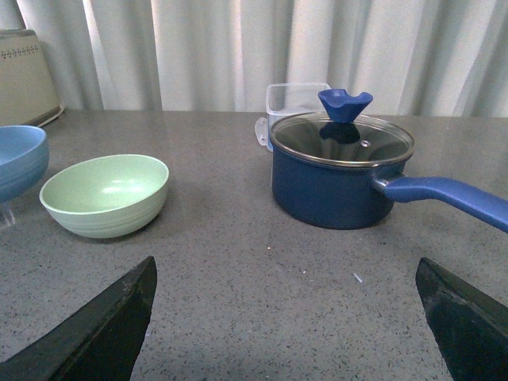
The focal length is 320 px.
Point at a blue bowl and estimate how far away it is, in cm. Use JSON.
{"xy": [24, 143], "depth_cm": 41.4}
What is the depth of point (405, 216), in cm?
39.1
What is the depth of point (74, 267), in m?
0.313
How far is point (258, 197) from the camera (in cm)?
43.0
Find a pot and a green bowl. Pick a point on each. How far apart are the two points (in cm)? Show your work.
Pot: pixel (339, 178), depth ≈ 32.8 cm
Green bowl: pixel (108, 196), depth ≈ 40.7 cm
Gap across the image ≈ 27.8 cm
Depth gap = 40.7 - 32.8 = 7.9 cm
Distance = sqrt(gap across the image^2 + depth gap^2) = sqrt(27.8^2 + 7.9^2) = 28.9 cm
